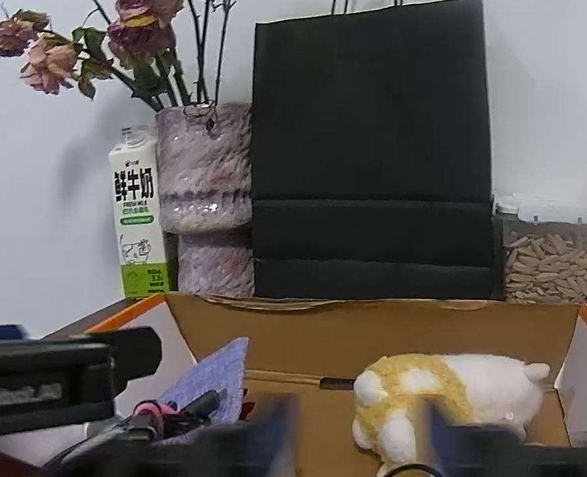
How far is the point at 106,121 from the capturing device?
762 mm

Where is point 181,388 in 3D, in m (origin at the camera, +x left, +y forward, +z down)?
(0.073, 0.293, 0.092)

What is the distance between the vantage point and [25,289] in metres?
0.94

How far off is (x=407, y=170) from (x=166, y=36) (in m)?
0.29

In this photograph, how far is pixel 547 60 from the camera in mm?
485

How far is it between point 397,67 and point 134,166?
361 millimetres

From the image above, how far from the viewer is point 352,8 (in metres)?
0.57

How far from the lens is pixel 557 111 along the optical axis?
1.616 ft

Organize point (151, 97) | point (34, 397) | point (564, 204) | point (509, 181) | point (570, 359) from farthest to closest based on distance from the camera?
1. point (151, 97)
2. point (509, 181)
3. point (564, 204)
4. point (570, 359)
5. point (34, 397)

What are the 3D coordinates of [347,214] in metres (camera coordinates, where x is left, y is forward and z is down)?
(-0.055, 0.499, -0.025)

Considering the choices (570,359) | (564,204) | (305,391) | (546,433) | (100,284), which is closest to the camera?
(546,433)

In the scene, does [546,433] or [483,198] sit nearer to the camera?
[546,433]

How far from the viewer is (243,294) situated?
59.8cm

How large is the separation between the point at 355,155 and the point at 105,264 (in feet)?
1.73

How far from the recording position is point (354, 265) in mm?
502

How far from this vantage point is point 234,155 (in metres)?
0.56

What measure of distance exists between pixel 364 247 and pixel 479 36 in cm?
24.1

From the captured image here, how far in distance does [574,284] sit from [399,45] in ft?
0.96

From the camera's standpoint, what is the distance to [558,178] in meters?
0.51

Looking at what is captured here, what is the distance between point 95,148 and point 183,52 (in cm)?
29.7

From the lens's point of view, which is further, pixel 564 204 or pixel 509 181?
pixel 509 181

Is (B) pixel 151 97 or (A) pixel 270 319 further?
(B) pixel 151 97

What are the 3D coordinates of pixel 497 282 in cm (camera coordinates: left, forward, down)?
(-20.5, 46.1, 4.2)
